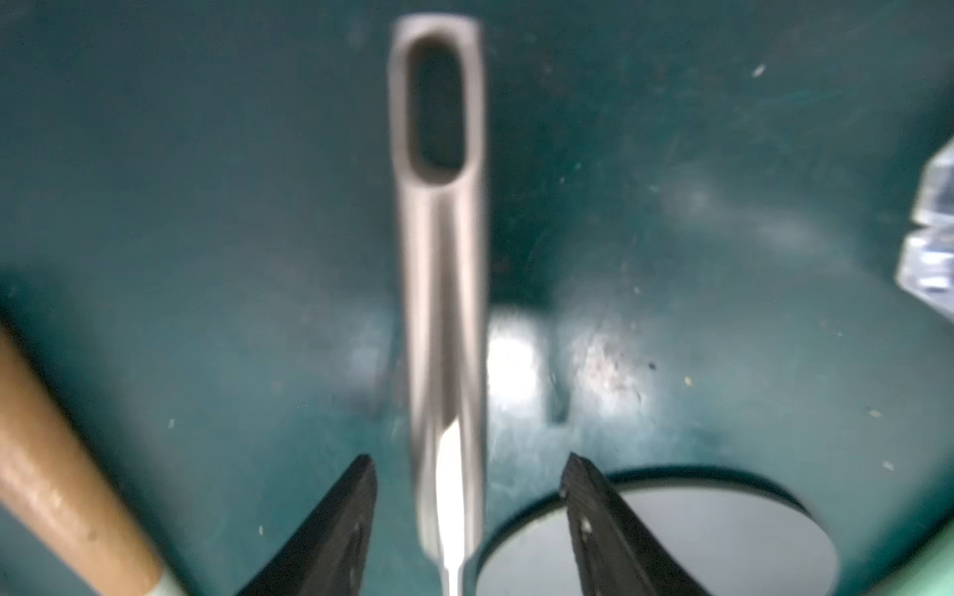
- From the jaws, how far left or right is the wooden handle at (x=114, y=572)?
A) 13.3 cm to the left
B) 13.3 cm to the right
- A)
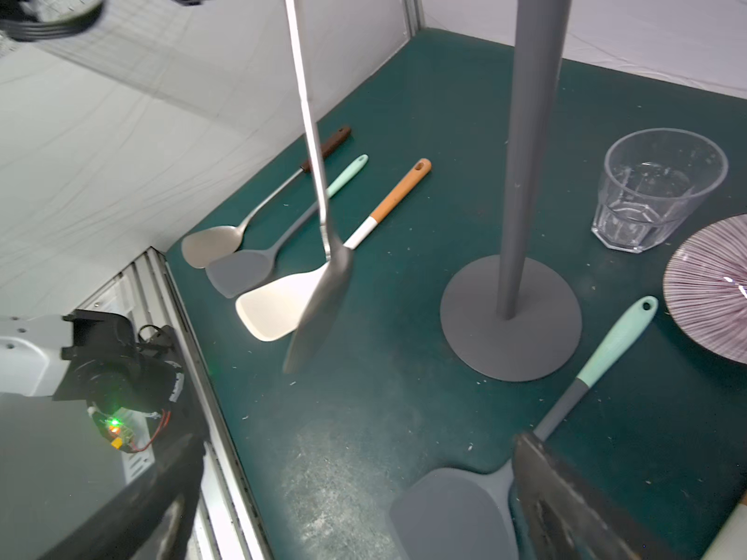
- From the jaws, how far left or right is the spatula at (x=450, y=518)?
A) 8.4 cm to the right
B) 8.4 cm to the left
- A)
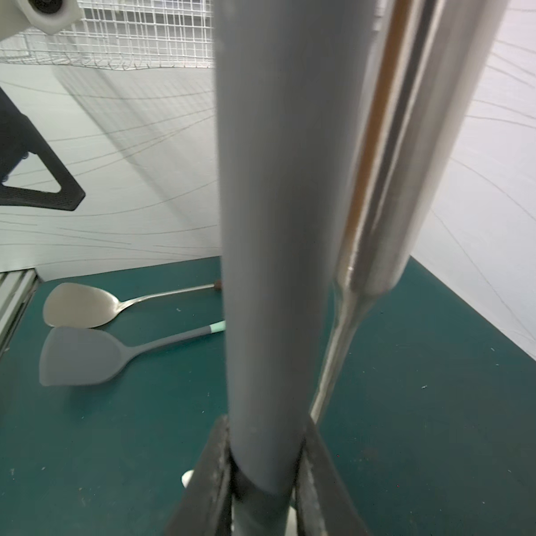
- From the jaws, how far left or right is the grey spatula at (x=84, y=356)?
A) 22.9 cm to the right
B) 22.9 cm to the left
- B)
